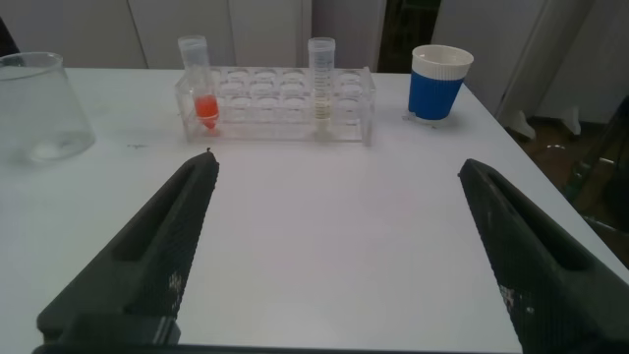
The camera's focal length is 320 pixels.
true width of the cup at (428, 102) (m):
0.063
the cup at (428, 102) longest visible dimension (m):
0.101
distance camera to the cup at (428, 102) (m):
0.437
